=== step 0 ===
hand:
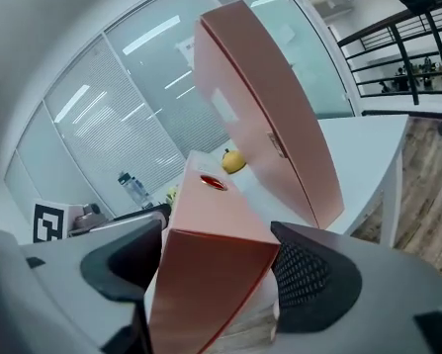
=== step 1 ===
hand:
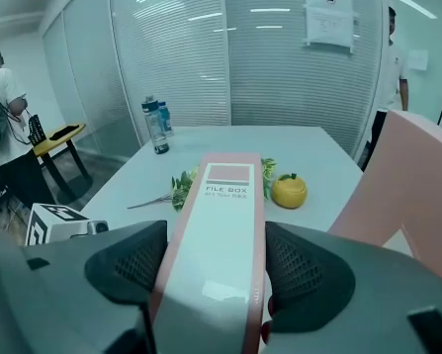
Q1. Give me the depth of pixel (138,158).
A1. 25.3 inches.

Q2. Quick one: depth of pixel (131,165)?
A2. 23.7 inches.

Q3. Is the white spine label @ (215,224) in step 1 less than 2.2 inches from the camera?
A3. Nope.

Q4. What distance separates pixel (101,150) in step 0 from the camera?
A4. 49.6 inches.

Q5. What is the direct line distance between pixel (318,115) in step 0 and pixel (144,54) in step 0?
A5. 100.5 inches.

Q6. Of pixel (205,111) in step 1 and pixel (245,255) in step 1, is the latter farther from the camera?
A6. Nope.

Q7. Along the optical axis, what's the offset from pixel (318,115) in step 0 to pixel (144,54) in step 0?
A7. -41.6 inches.

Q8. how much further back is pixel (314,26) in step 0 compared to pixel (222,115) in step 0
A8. 27.8 inches.

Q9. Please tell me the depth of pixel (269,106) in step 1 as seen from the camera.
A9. 39.3 inches.

